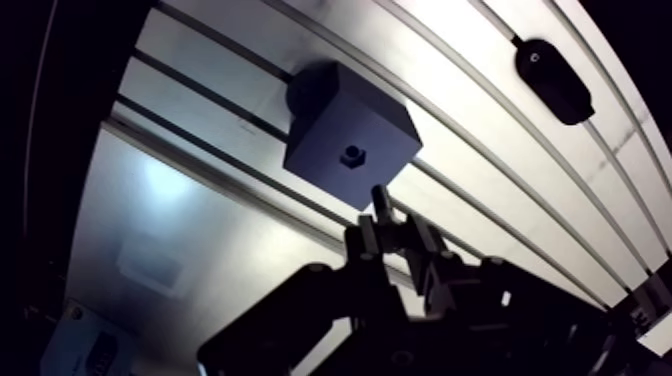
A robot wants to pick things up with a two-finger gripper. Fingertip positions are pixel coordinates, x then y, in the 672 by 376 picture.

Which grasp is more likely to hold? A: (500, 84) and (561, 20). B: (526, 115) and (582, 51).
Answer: B

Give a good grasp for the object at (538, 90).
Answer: [[531, 106], [575, 57]]

